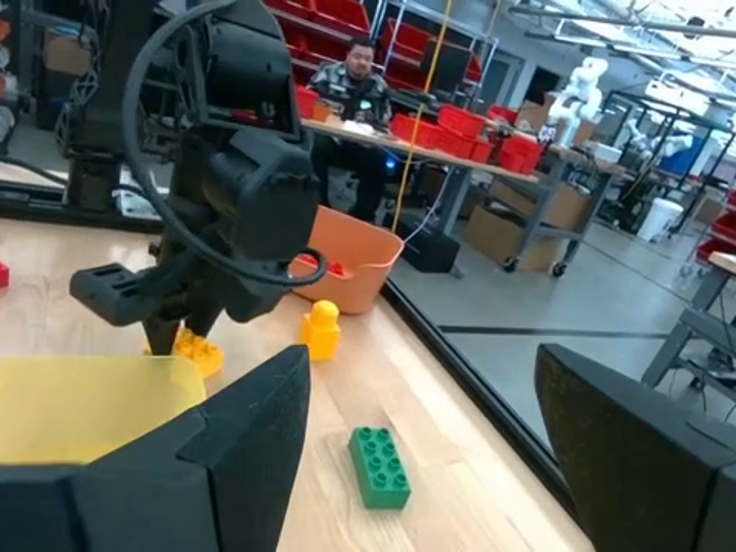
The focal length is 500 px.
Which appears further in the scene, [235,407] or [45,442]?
[45,442]

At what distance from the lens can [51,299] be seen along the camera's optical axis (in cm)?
45.5

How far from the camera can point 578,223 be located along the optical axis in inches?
146.10

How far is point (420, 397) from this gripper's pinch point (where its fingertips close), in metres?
0.405

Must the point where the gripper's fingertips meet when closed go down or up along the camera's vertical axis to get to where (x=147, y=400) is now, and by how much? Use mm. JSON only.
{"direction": "down", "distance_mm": 66}

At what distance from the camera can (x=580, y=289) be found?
12.667 ft

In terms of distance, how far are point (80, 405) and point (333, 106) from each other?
2.525 metres

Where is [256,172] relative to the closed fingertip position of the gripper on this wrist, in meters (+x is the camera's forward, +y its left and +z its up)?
(0.179, 0.076, 0.079)

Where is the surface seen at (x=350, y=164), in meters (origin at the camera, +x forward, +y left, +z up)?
(3.250, 0.115, 0.728)

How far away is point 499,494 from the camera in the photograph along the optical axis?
0.406 metres

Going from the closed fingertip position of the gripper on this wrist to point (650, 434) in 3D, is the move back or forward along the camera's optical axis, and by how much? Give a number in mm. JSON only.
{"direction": "back", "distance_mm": 42}

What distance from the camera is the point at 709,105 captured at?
4.765 meters

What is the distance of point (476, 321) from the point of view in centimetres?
273.7

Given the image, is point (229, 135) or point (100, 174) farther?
point (100, 174)

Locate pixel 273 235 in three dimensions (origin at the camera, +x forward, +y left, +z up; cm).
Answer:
(30.8, 5.8, 2.5)

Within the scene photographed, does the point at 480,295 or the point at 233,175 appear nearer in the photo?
the point at 233,175

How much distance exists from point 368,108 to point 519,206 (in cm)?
152.5

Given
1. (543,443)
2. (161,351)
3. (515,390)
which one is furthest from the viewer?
(515,390)

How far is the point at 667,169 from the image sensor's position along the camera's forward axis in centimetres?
499.8

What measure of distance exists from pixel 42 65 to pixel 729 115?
19.353 ft

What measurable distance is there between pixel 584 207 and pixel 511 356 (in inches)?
68.25

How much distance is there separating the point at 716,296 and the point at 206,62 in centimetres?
263.4

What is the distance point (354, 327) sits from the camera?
0.585 meters

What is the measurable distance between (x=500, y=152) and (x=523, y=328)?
3.598 ft

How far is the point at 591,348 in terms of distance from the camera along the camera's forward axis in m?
2.874

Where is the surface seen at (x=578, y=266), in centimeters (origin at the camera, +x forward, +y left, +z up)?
(444.9, -191.2, 8.9)

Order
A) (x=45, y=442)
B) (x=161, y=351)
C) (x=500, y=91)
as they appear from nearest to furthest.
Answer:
(x=45, y=442) < (x=161, y=351) < (x=500, y=91)
